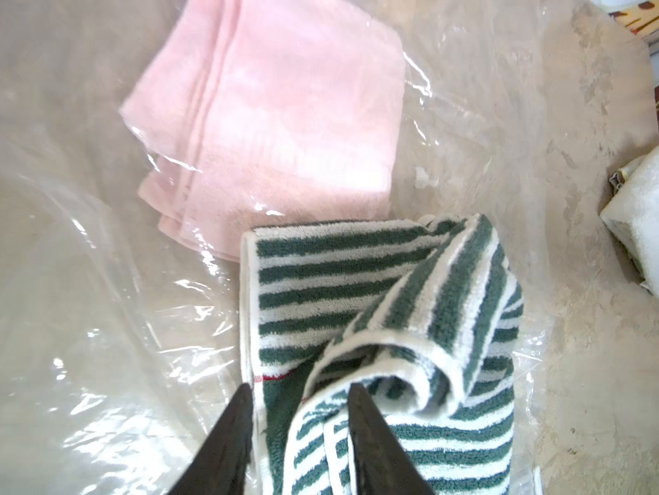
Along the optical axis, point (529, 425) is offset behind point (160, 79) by 14.4 centimeters.
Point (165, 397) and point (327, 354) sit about 10.8 centimeters from each other.
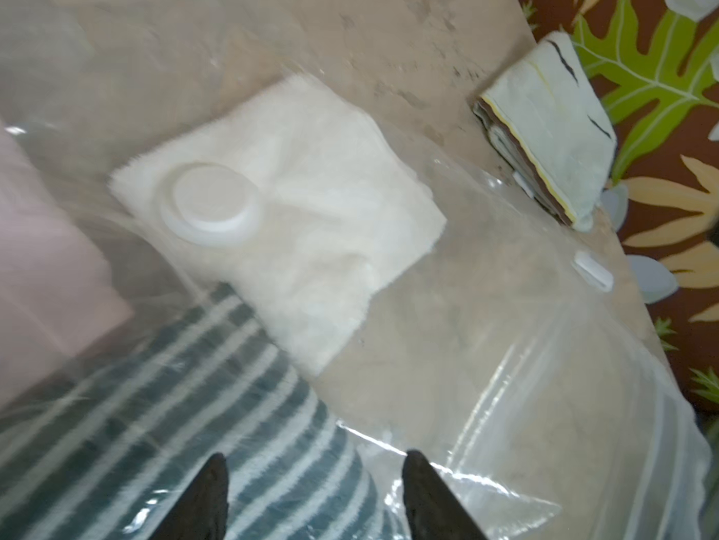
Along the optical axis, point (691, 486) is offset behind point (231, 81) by 18.5 centimeters.
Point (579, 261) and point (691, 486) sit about 27.1 centimeters from each other.
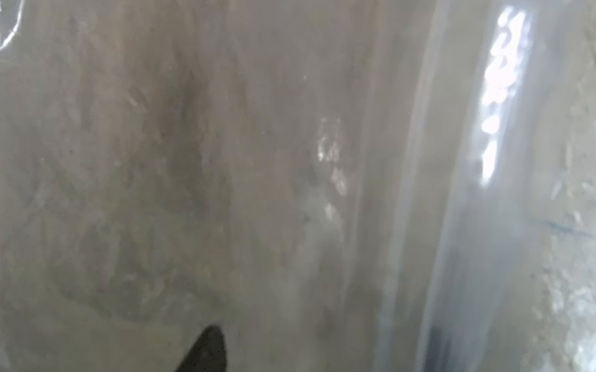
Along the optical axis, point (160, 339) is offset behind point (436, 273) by 3.4 centimeters.
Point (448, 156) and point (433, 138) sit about 0.5 centimeters from each other.
